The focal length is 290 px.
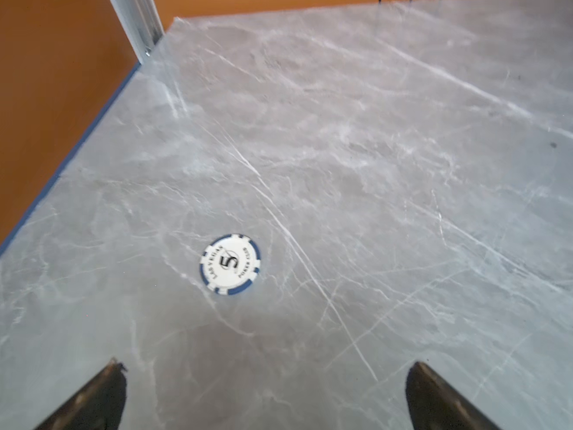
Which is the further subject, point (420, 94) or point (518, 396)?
point (420, 94)

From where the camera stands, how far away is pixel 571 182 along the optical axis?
0.20 meters

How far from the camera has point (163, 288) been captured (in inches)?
7.22

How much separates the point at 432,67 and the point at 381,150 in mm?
121

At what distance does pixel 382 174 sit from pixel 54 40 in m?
0.36

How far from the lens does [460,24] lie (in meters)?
0.33

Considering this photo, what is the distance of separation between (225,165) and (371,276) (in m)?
0.14

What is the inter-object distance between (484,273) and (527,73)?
7.83 inches

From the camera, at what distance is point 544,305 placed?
0.16 meters

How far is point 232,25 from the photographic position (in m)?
0.39

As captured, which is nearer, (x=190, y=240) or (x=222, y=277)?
(x=222, y=277)

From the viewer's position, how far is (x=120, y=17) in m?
0.40

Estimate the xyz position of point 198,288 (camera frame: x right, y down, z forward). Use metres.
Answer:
(-0.056, 0.043, 0.182)

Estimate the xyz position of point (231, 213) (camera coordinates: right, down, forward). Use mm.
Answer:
(-42, -1, 213)

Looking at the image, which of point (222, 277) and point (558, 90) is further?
point (558, 90)

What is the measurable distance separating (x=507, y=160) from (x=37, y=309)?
1.102ft

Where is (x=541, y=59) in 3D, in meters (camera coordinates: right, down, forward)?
(0.226, -0.129, 0.277)

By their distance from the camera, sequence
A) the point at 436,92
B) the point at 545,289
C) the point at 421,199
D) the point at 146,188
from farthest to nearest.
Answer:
the point at 436,92
the point at 146,188
the point at 421,199
the point at 545,289

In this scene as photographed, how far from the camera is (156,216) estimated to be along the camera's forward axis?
0.712 ft

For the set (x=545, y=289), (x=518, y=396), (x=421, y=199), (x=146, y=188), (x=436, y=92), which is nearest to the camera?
(x=518, y=396)

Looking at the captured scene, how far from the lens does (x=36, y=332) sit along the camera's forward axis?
17.4cm

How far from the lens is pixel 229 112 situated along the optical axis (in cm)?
28.2

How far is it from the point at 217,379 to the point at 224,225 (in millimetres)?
93
